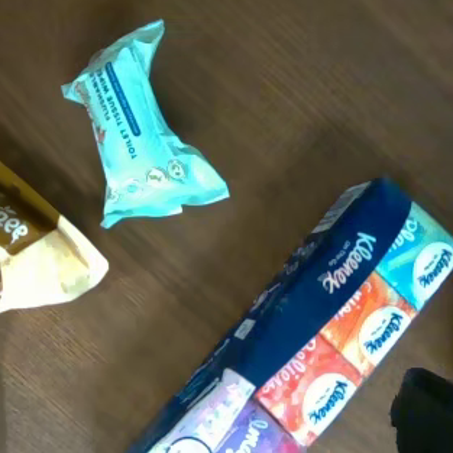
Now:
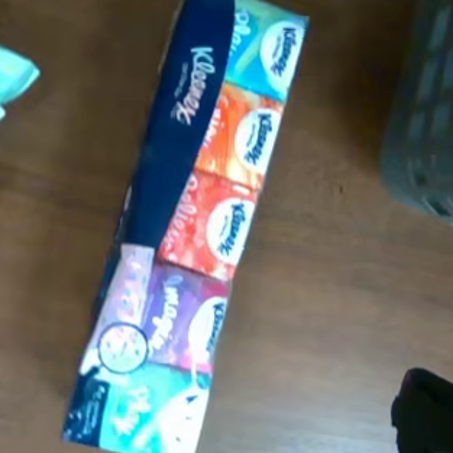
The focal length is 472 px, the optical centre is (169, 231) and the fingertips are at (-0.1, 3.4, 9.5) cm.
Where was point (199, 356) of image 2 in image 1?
out of view
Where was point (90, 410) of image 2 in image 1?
out of view
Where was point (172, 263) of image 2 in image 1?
[263, 406]
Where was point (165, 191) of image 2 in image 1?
[286, 341]
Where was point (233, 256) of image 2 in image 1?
[319, 427]
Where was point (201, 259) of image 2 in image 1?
[290, 416]
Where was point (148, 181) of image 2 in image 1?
[274, 326]
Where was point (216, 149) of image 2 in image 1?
[343, 325]
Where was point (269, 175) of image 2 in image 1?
[379, 368]
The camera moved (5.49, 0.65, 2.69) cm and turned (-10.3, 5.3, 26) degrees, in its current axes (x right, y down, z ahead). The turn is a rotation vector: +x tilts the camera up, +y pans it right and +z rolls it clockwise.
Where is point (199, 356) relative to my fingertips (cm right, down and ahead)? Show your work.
Match in image 1: out of view, so can't triangulate
Depth ~ 25.6 cm
Right of the camera = (x - centre x) * depth / focal length = (199 - 169) * 25.6 / 472 = 1.6 cm
Down from the camera = (y - centre y) * depth / focal length = (356 - 231) * 25.6 / 472 = 6.8 cm
Offset = (right, down, depth) - fingertips = (1.6, 6.8, 25.6) - (-0.1, 3.4, 9.5) = (1.7, 3.4, 16.1) cm
Between the fingers? no
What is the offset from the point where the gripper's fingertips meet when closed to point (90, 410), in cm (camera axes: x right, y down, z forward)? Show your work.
Match in image 1: out of view, so can't triangulate
Depth ~ 24.9 cm
Right of the camera = (x - centre x) * depth / focal length = (90 - 169) * 24.9 / 472 = -4.2 cm
Down from the camera = (y - centre y) * depth / focal length = (410 - 231) * 24.9 / 472 = 9.4 cm
Offset = (right, down, depth) - fingertips = (-4.2, 9.4, 24.9) - (-0.1, 3.4, 9.5) = (-4.1, 6.0, 15.4) cm
Between the fingers? no
